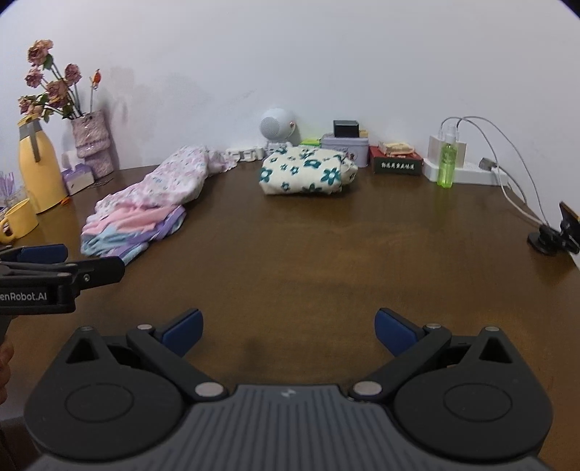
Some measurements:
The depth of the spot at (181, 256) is 0.333 m.
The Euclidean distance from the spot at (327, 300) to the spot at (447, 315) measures 0.119 m.
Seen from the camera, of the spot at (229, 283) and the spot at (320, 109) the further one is the spot at (320, 109).
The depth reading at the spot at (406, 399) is 0.049 m.
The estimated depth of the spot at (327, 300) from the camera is 0.253 m.
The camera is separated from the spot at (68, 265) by 0.121 m.
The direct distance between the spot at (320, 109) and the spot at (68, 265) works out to 0.615 m.
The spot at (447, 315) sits 0.220 m from the camera.
